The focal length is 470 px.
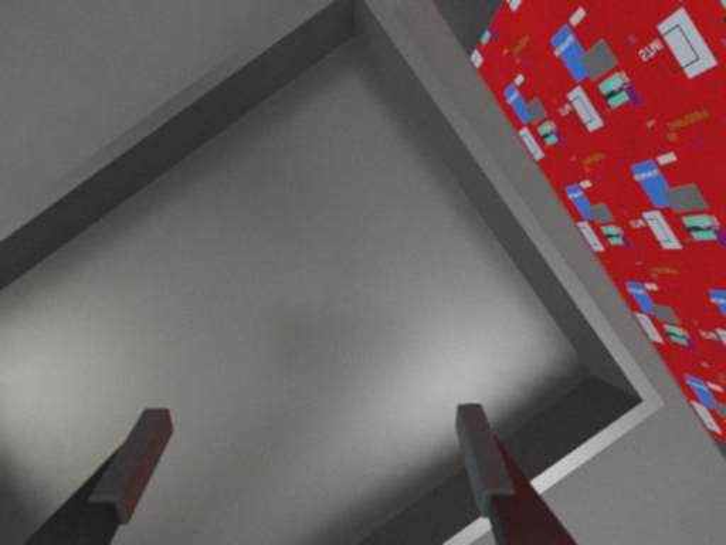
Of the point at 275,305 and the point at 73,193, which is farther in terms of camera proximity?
the point at 275,305

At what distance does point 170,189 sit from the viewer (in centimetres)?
21.6

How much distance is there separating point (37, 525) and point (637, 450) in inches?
11.24

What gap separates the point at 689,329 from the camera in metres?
0.858

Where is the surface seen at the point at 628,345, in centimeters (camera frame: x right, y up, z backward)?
(12.7, -3.5, -22.5)

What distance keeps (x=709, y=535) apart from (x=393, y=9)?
29.3 centimetres

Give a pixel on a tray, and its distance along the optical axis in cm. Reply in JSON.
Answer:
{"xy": [298, 308], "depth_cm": 21.9}

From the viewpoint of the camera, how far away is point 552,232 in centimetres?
22.3

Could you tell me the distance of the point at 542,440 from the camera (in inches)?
7.95

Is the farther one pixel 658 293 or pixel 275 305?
pixel 658 293

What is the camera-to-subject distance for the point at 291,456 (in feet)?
0.725

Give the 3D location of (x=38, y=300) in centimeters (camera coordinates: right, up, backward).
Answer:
(-14.9, -1.3, -21.7)

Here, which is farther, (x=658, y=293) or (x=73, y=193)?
(x=658, y=293)

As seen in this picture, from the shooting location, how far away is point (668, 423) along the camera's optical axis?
0.743ft

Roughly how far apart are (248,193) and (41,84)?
107 mm

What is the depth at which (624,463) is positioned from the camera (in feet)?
0.744

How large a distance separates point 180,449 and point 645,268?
2.925 feet

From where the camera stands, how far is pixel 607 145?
0.752 metres
